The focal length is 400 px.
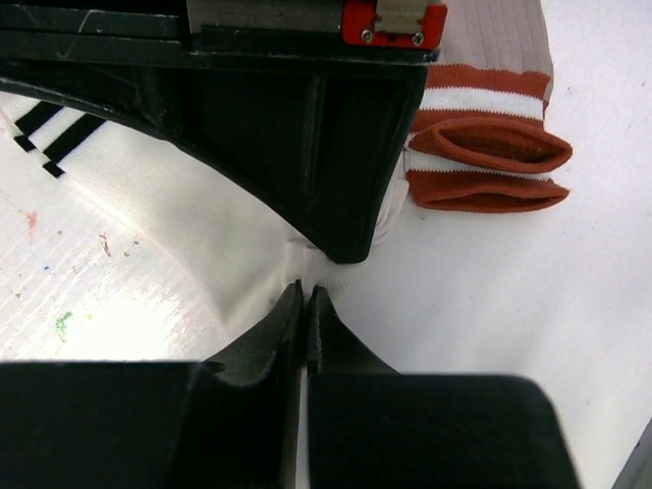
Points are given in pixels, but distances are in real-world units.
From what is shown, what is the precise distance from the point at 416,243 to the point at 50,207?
0.142 metres

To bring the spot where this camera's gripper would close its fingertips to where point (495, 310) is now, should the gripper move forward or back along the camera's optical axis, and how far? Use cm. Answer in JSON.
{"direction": "forward", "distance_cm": 2.1}

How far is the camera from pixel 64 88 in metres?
0.089

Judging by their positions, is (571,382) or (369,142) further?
(571,382)

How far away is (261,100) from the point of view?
10.2 cm

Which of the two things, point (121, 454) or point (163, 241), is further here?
point (163, 241)

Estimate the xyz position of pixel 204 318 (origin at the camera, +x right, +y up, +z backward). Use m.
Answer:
(-0.045, -0.027, -0.150)

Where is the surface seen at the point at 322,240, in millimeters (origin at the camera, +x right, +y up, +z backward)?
(-1, 2, -140)

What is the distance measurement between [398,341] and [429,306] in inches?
0.77

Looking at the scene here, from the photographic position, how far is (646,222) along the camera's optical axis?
18.8cm

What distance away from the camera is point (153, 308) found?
14.8 centimetres

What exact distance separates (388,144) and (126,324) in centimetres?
11.3

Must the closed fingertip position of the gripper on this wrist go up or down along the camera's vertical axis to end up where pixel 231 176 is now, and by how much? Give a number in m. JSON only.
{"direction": "up", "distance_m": 0.038}

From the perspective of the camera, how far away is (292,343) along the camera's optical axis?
0.091 metres

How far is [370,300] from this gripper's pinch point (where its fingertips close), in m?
0.027

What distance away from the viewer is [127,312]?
0.146m

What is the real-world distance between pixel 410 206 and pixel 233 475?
5.41 inches

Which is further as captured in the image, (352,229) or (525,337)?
(525,337)

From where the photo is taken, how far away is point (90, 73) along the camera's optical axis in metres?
0.091

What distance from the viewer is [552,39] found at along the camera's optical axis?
0.630 feet

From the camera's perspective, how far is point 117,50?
8.1cm

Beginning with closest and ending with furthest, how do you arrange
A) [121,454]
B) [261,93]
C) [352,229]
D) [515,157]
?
[121,454]
[261,93]
[352,229]
[515,157]

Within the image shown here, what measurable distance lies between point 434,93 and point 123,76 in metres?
0.124

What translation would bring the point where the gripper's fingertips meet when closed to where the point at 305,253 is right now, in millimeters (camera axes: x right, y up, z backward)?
(-2, 15, -6)

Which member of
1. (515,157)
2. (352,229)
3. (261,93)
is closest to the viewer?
(261,93)

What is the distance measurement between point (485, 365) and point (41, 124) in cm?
20.0

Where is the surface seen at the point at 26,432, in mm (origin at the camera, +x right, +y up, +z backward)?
(-23, -14, -31)
